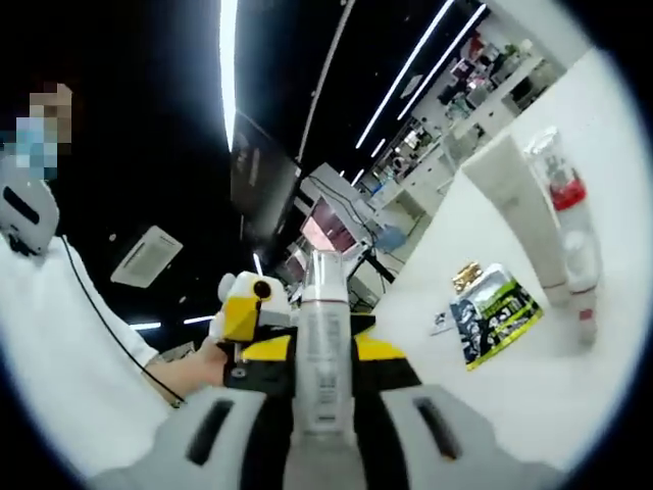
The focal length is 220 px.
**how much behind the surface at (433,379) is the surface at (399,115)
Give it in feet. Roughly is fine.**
14 feet

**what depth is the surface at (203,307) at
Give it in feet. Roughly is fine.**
15 feet

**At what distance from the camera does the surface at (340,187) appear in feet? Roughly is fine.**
16 feet

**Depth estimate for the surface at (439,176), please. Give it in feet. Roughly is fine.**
7 feet

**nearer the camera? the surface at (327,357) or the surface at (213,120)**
the surface at (327,357)

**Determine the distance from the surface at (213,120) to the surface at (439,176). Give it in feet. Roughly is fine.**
9 feet

